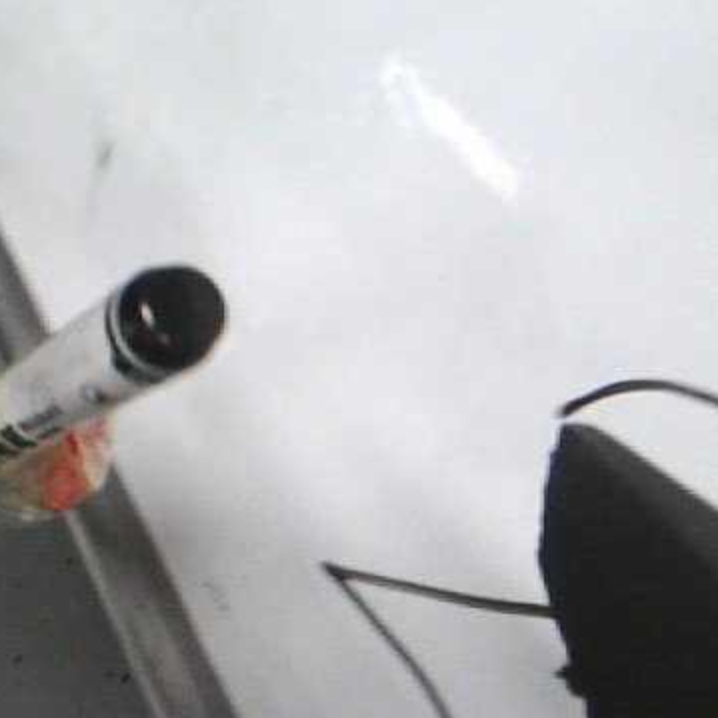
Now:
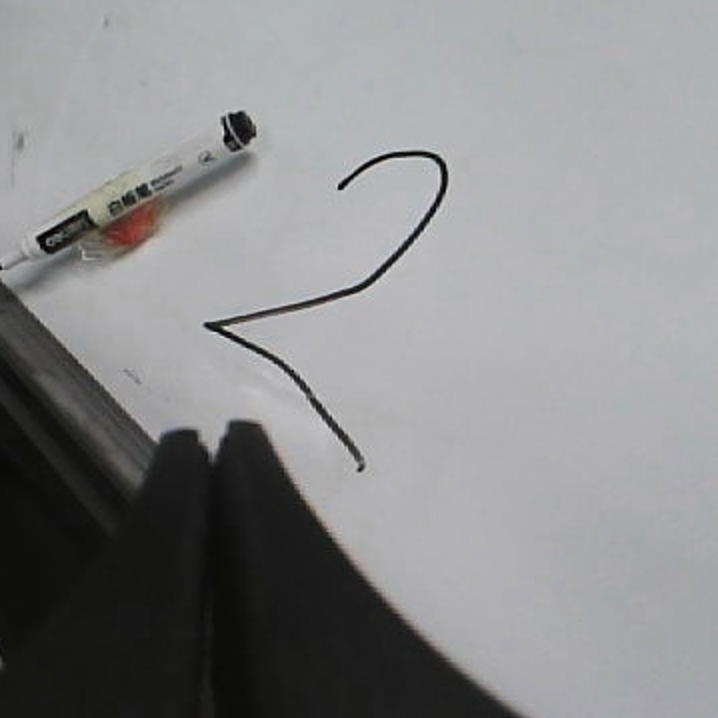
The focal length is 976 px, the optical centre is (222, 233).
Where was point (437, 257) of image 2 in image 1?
out of view
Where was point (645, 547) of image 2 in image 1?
out of view
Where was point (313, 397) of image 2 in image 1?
out of view
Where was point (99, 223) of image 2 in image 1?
hidden
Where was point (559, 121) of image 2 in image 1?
out of view
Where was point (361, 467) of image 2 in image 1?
out of view
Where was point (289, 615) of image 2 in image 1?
on the gripper
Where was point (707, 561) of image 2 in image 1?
out of view
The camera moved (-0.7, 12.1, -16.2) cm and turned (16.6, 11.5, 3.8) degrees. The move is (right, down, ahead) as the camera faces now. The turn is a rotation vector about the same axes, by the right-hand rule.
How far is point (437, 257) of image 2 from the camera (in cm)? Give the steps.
Same point in image 1: out of view, so can't triangulate
Depth ~ 34.8 cm
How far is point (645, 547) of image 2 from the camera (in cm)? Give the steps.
Same point in image 1: out of view, so can't triangulate
Depth ~ 27.9 cm
